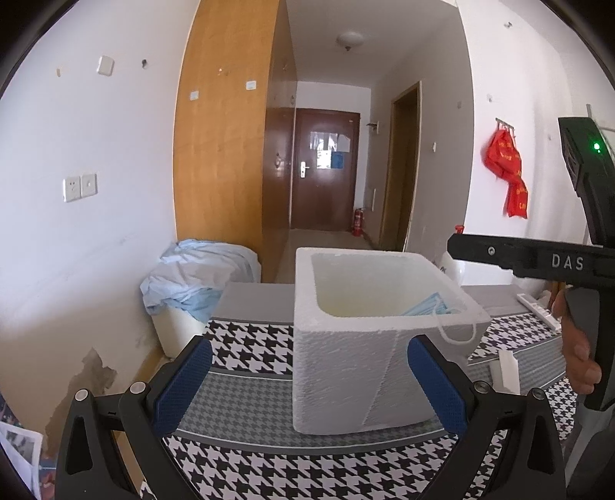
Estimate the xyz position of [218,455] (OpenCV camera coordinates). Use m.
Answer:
(-0.098, 0.202, 0.182)

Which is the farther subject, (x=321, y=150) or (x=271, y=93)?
(x=321, y=150)

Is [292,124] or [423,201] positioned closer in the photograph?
[423,201]

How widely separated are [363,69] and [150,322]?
3.65 metres

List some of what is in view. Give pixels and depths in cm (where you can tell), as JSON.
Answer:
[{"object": "white block", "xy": [505, 371]}, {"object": "houndstooth tablecloth", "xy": [246, 346], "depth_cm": 35.7}, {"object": "white foam box", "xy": [346, 369], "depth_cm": 17.0}, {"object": "blue-covered bin", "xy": [191, 284], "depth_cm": 100.1}]

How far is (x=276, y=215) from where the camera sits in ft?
6.65

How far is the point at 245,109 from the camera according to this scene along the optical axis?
109.8 cm

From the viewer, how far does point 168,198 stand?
48.26 inches

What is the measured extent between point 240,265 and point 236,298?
2.590ft

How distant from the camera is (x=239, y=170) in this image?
1.24 m

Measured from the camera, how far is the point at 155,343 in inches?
43.94

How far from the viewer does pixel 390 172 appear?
2.55m

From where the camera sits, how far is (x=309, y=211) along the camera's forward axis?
12.587ft

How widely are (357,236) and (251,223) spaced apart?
262.8 centimetres

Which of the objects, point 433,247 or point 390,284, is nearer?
point 390,284

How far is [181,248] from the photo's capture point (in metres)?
1.33

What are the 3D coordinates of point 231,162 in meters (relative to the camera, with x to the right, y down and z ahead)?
(-0.454, -0.609, 1.224)

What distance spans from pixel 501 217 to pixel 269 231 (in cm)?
170.4
